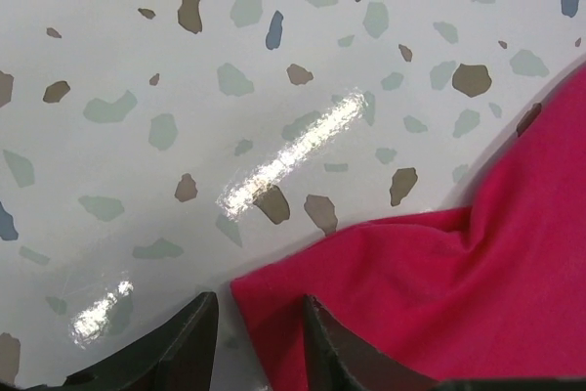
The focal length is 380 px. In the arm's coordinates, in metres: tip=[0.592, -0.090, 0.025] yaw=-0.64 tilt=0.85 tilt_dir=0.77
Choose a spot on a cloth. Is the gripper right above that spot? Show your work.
Cloth: at (472, 292)
Spot straight below the gripper: (257, 299)
Offset right in the image ≈ 0.092 m
Offset up in the image ≈ 0.001 m
Image right, in the arm's axes = (cos(yaw), sin(yaw)) = (cos(-0.64), sin(-0.64)) = (0.802, -0.597)
Image up, in the arm's axes = (-sin(yaw), cos(yaw)) = (0.597, 0.802)
Move = offset right * image right + offset up * image up = 0.092 * (0.802, -0.597) + 0.001 * (0.597, 0.802) = (0.074, -0.054) m
Goal = tip + move = (0.592, -0.090) + (0.074, -0.054) = (0.666, -0.144) m
Distance to move = sqrt(0.074^2 + (-0.054)^2) = 0.092 m
Lined up (within 0.02 m)? 0.092 >= 0.02, so no
